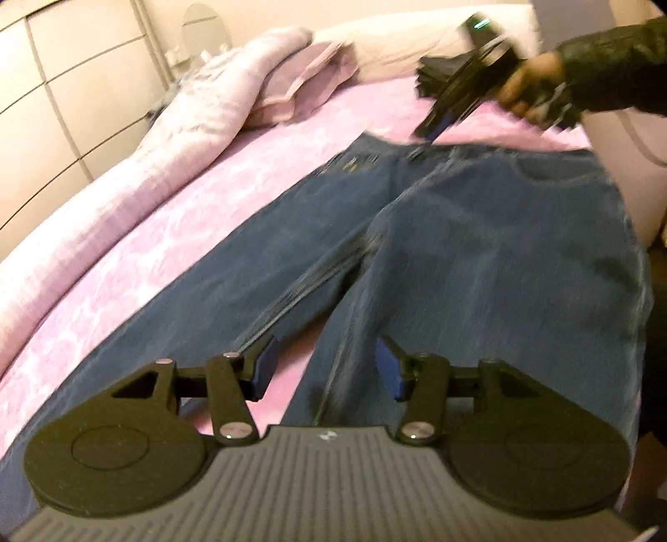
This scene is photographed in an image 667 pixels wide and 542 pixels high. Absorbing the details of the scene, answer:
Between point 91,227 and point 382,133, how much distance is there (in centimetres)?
61.0

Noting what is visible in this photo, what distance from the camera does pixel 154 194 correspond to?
590mm

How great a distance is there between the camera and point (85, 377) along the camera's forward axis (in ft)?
0.900

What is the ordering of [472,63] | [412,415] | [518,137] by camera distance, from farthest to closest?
[518,137] > [472,63] > [412,415]

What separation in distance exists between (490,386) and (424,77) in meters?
0.811

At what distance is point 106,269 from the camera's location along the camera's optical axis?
1.578 feet

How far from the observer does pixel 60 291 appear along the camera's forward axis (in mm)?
453

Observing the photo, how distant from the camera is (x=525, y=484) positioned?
1.52 inches

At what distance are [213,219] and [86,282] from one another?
0.296 metres

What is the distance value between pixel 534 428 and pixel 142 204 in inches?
27.51

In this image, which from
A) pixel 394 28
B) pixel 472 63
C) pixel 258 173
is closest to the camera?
pixel 472 63

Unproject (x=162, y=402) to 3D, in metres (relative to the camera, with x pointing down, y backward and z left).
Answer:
(0.035, -0.070, 0.044)

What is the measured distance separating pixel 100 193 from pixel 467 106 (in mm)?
706

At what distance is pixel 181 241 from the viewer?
18.26 inches

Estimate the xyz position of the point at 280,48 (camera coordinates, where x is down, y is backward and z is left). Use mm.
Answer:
(-746, -846, 150)

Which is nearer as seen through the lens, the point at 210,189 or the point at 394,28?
the point at 210,189

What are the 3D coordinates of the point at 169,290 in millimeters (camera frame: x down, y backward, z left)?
(24, -345, 188)

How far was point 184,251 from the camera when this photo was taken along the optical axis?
0.435 meters

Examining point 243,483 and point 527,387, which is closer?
point 243,483

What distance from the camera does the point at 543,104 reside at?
0.279 meters

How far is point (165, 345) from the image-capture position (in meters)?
0.274

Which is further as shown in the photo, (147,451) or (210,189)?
(210,189)

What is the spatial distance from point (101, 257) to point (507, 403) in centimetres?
68.4
